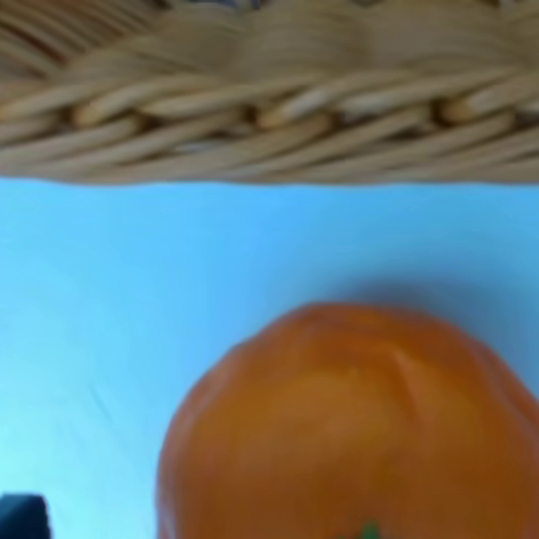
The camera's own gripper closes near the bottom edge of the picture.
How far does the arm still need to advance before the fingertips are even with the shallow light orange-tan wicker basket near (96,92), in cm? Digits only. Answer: 1.1
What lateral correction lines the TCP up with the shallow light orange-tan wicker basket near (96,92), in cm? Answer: left 3.7
